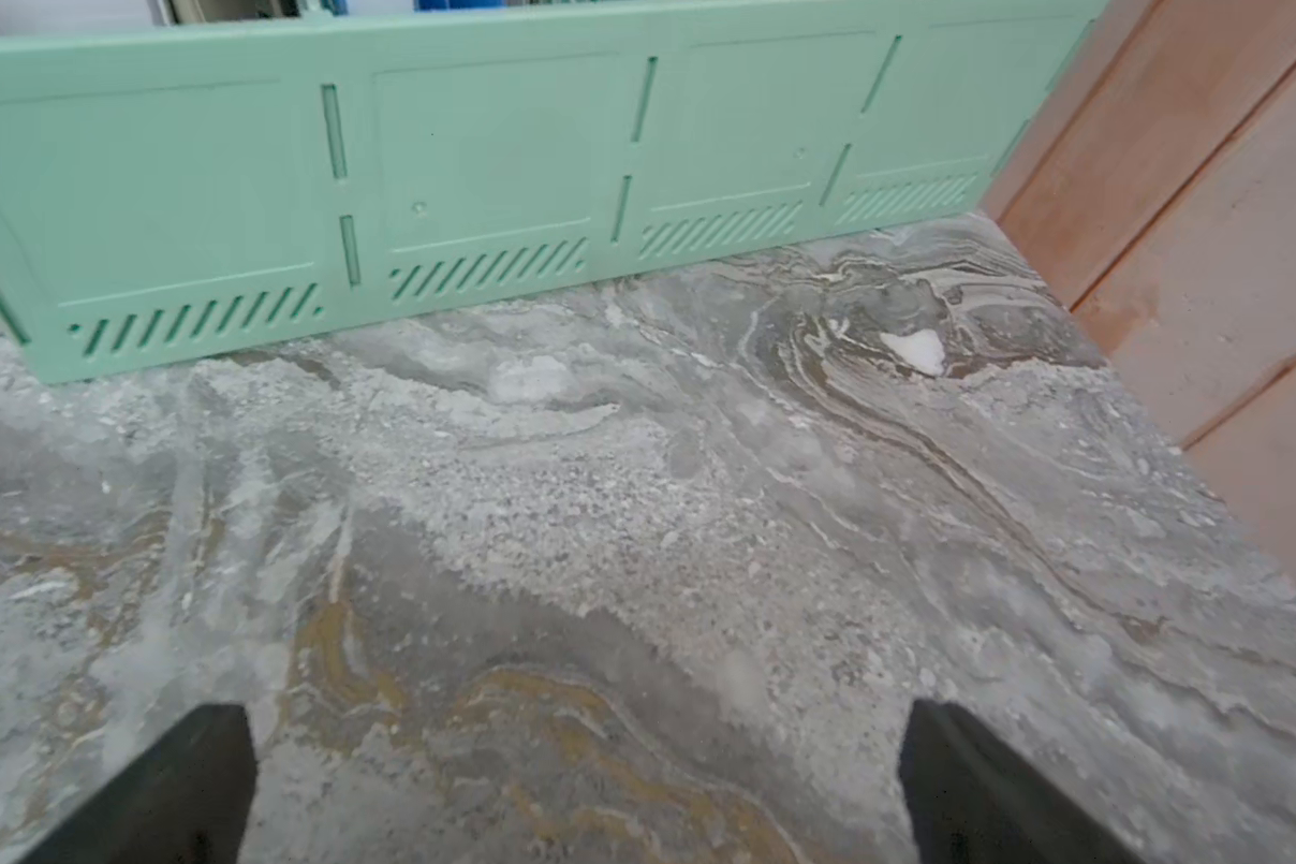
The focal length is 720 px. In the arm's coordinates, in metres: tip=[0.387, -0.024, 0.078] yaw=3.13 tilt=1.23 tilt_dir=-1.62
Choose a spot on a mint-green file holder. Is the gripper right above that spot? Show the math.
Mint-green file holder: pixel (487, 164)
Where the gripper would land: (552, 849)
Offset right in the image ≈ -0.028 m
Offset up in the image ≈ 0.131 m
Image right, in the arm's axes = (cos(yaw), sin(yaw)) = (cos(3.13), sin(3.13)) = (-1.000, 0.012)
Image up, in the arm's axes = (-sin(yaw), cos(yaw)) = (-0.012, -1.000)
Move = offset right * image right + offset up * image up = -0.028 * (-1.000, 0.012) + 0.131 * (-0.012, -1.000) = (0.026, -0.131) m
New position = tip + move = (0.387, -0.024) + (0.026, -0.131) = (0.413, -0.155) m
Distance to move = sqrt(0.026^2 + (-0.131)^2) = 0.134 m
Lined up (within 0.02 m)? 0.134 >= 0.02, so no
